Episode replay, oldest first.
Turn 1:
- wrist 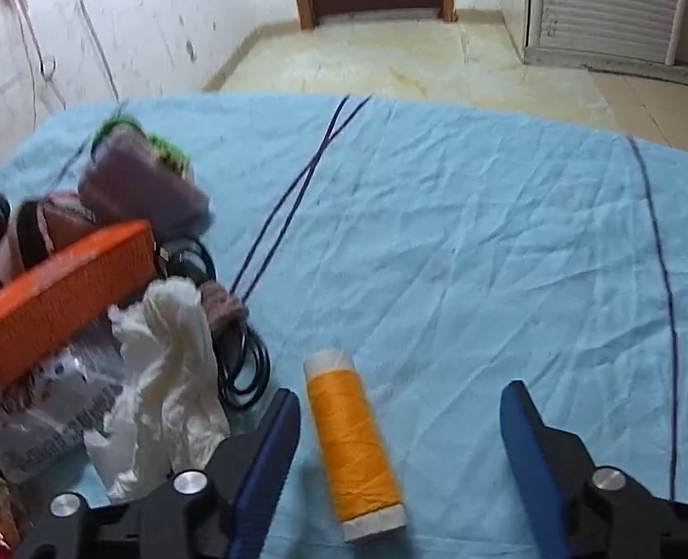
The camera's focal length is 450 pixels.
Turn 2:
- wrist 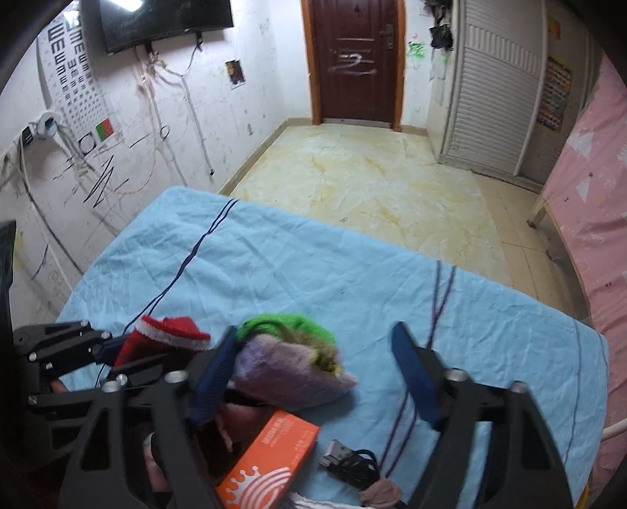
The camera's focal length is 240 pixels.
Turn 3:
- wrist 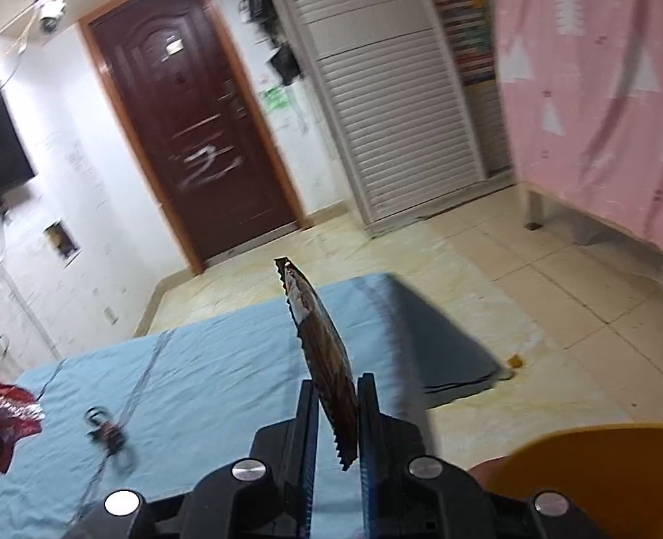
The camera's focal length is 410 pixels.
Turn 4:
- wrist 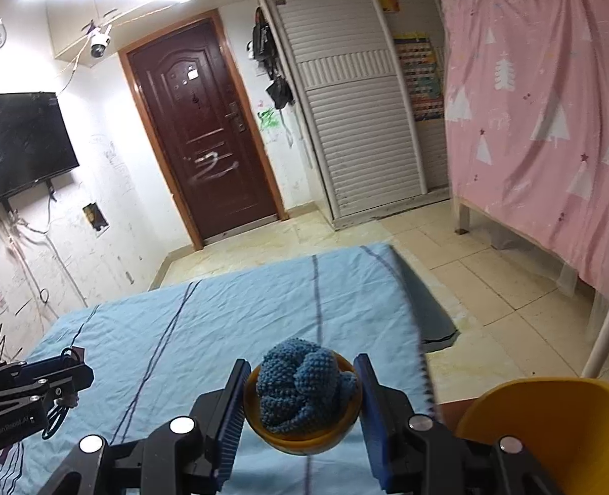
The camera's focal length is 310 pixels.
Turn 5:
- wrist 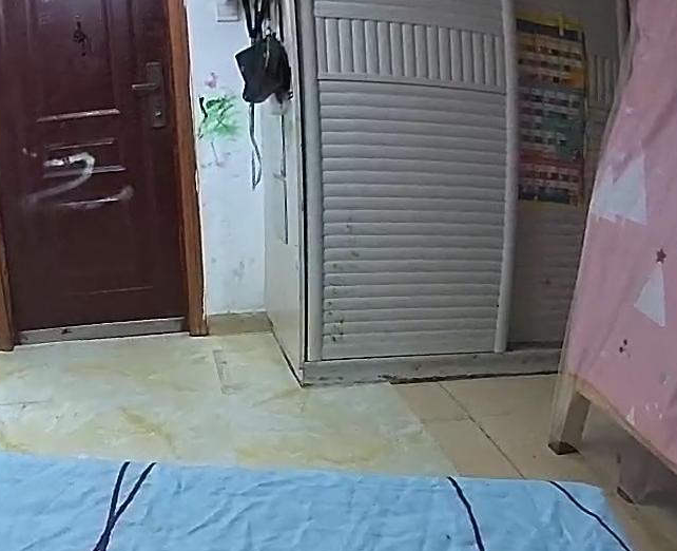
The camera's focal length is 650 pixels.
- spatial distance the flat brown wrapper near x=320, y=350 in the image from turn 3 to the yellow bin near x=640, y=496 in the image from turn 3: 0.37 m.
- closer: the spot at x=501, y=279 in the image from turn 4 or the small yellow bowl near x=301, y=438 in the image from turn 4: The small yellow bowl near x=301, y=438 in the image from turn 4.
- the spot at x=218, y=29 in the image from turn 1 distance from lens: 1.93 m.
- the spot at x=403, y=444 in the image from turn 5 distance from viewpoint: 1.85 m.
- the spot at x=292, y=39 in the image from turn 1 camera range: 2.28 m.
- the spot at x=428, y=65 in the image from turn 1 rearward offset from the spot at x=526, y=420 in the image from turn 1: 1.74 m.
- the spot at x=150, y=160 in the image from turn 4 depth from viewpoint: 2.38 m.
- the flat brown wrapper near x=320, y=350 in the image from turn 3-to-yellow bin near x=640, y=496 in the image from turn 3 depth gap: 0.15 m.
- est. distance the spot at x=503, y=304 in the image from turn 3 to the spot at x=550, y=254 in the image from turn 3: 0.38 m.
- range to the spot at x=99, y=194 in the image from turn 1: 0.18 m.
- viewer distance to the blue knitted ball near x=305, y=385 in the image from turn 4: 0.09 m.
